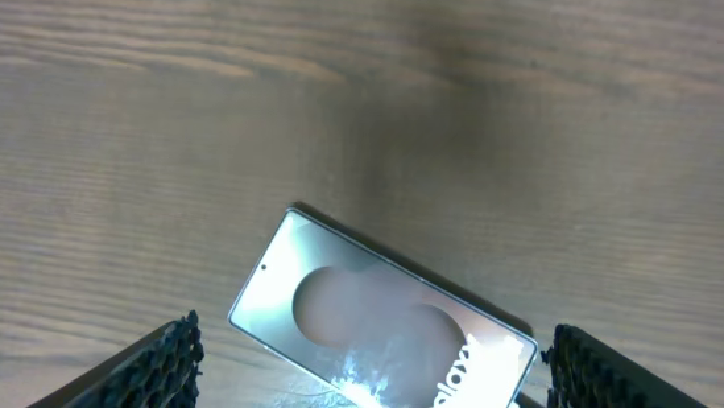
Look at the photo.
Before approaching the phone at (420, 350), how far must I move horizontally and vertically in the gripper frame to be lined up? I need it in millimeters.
right by 22 millimeters / down by 116 millimeters
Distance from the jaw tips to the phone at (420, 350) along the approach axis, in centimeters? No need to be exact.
11 centimeters
